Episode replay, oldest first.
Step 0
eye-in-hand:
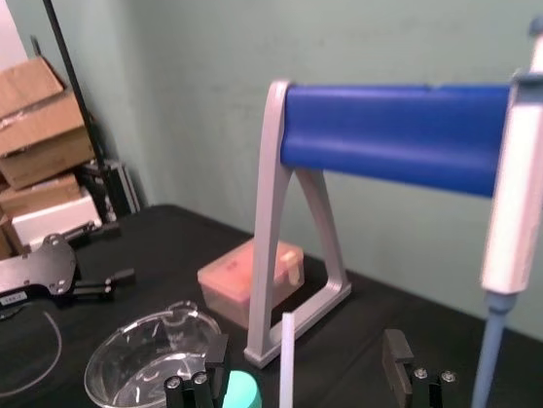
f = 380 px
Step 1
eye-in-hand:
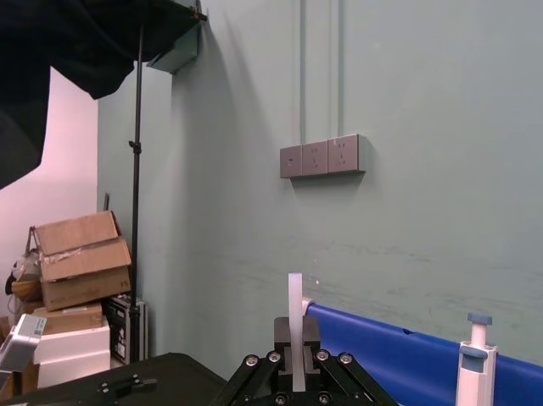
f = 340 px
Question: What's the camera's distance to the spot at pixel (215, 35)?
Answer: 1257 mm or so.

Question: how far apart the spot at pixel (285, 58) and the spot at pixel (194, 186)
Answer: Best guess: 632 mm.

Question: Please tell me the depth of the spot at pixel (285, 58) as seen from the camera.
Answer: Roughly 992 mm.

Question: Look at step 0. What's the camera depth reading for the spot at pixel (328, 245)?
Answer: About 445 mm from the camera.

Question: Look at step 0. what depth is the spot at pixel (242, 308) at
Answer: Looks like 440 mm.

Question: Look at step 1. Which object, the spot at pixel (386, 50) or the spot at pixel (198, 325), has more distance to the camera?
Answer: The spot at pixel (198, 325) is deeper.

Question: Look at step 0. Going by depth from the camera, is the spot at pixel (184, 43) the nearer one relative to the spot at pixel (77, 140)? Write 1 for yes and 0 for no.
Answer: 1

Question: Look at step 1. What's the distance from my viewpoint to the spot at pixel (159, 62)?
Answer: I'd say 1410 mm.

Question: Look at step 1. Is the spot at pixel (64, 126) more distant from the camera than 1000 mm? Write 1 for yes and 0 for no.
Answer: 1

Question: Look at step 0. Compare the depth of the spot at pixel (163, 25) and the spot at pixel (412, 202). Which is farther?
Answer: The spot at pixel (163, 25) is further away.

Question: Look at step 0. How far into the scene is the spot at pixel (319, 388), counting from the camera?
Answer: It's 362 mm away.

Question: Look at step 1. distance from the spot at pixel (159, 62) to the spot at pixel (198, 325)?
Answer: Roughly 1119 mm.

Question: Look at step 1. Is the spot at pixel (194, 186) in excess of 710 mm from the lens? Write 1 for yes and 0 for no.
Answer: 1

